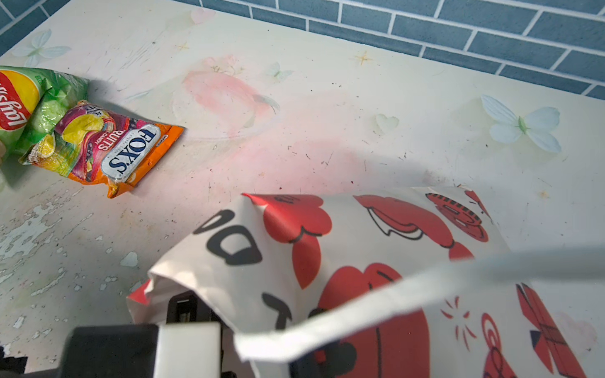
farthest of the spot at (74, 243) and the spot at (407, 85): The spot at (407, 85).
the spot at (59, 150) camera range: 32.6 cm.
the spot at (98, 234) depth estimate: 33.6 cm.
the spot at (16, 71) camera depth: 33.9 cm.
the spot at (18, 106) z distance from camera: 33.3 cm.
distance from camera to the spot at (587, 221): 34.7 cm.
